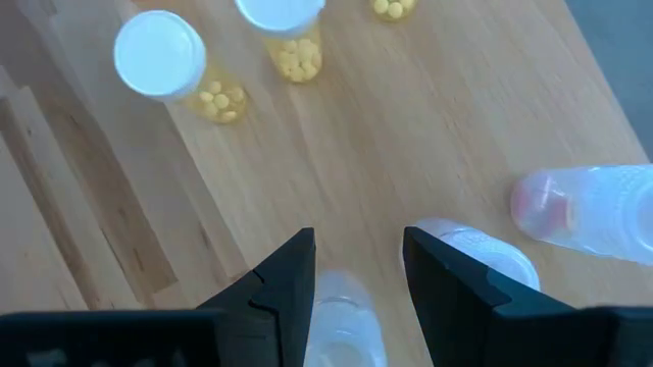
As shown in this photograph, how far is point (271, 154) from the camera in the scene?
160mm

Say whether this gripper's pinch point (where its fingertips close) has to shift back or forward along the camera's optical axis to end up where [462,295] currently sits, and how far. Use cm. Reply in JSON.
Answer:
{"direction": "back", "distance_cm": 4.1}

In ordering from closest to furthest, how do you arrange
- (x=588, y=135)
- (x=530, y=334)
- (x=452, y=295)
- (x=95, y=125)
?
(x=530, y=334) → (x=452, y=295) → (x=588, y=135) → (x=95, y=125)

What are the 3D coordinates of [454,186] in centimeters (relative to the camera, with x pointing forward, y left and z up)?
(15.7, -5.8, -0.1)

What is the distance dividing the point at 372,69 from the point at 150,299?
0.289 metres

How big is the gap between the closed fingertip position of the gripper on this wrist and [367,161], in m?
0.057

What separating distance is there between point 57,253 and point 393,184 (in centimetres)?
32.9

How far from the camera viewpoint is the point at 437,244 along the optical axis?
0.298ft

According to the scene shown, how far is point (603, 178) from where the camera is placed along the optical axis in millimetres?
110

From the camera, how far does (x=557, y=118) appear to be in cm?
15.6

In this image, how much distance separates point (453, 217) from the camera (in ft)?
0.515

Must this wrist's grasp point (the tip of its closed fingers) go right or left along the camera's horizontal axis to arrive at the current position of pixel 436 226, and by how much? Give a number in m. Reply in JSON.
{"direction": "right", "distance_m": 0.038}

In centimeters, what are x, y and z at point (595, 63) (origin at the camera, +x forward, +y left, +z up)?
(15.6, -12.5, 5.8)

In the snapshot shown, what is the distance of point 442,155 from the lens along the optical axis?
157 millimetres

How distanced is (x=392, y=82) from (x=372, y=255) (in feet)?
0.273

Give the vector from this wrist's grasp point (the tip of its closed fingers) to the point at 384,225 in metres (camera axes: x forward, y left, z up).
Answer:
(0.049, -0.014, -0.001)

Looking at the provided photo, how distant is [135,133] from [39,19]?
5.47 inches

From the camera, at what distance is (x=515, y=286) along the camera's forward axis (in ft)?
0.218

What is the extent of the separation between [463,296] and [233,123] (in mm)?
130

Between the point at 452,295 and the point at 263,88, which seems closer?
the point at 452,295

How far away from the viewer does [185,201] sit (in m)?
0.305

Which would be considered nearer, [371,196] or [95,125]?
[371,196]

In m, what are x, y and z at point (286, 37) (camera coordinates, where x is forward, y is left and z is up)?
(0.104, 0.015, 0.046)

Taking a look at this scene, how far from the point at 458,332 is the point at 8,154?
410 mm

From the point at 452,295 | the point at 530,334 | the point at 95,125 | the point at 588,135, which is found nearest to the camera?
the point at 530,334

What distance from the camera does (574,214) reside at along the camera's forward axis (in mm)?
116

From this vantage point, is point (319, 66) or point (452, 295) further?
point (319, 66)
